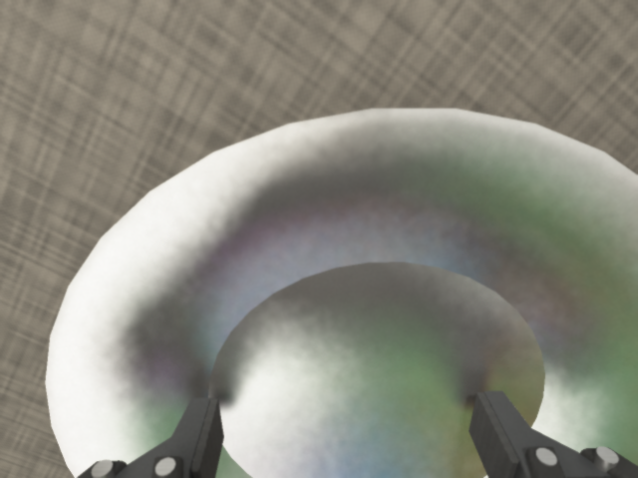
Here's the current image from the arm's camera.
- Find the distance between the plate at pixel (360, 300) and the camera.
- about 0.110 metres
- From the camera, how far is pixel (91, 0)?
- about 0.084 metres
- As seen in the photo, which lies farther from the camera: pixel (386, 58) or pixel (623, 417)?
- pixel (623, 417)
